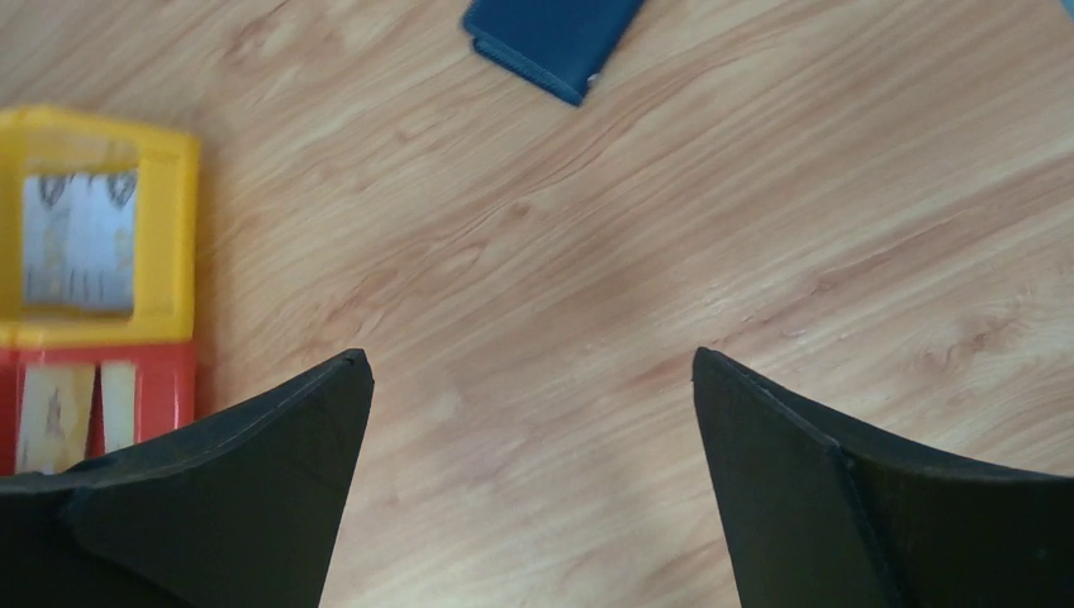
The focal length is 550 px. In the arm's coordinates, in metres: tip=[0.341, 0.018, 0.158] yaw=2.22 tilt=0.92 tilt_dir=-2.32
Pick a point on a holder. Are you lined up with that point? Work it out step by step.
Holder: pixel (551, 38)
Spot straight below the gripper: (588, 341)
Error right in the image ≈ -0.014 m
Error up in the image ≈ 0.159 m
Image right, in the arm's axes = (cos(yaw), sin(yaw)) = (cos(2.22), sin(2.22)) = (-0.605, 0.797)
Image up, in the arm's axes = (-sin(yaw), cos(yaw)) = (-0.797, -0.605)
Move = error right · image right + error up · image up = -0.014 · (-0.605, 0.797) + 0.159 · (-0.797, -0.605) = (-0.118, -0.107) m
Goal = tip + move = (0.341, 0.018) + (-0.118, -0.107) = (0.223, -0.089) m
Distance to move = √((-0.118)² + (-0.107)²) = 0.159 m
Lined up (within 0.02 m)? 0.159 ≥ 0.02, so no
